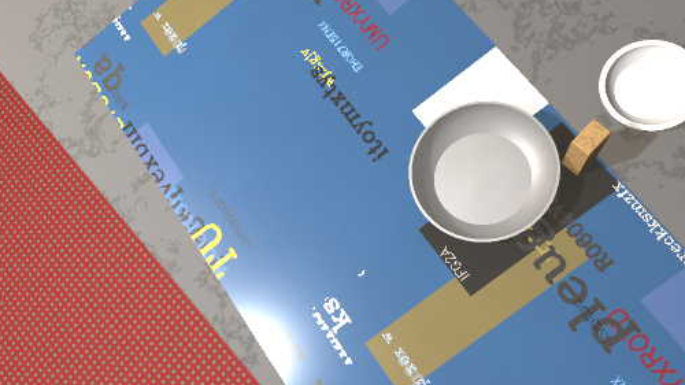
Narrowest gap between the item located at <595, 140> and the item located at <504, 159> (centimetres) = 0.6
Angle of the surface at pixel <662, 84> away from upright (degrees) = 90
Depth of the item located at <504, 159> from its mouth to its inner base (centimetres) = 2.4
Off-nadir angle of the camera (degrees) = 18
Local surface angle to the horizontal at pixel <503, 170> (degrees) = 0
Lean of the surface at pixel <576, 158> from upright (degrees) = 0
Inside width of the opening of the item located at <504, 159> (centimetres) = 9.8
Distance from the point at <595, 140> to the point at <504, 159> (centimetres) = 7.1
